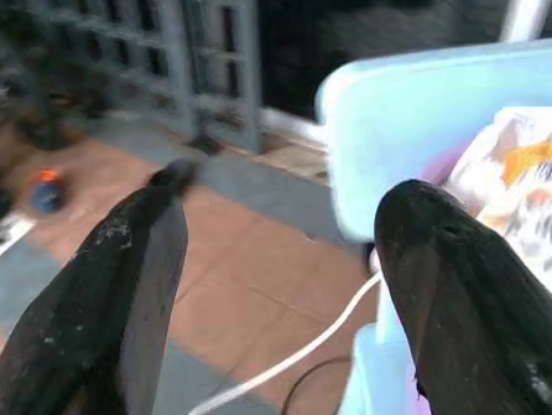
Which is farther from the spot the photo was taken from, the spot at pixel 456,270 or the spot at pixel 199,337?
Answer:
the spot at pixel 199,337
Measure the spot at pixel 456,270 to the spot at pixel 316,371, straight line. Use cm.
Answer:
88.4 cm
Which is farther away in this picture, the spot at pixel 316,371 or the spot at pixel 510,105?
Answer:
the spot at pixel 316,371
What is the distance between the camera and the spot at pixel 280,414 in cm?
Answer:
86.7 cm
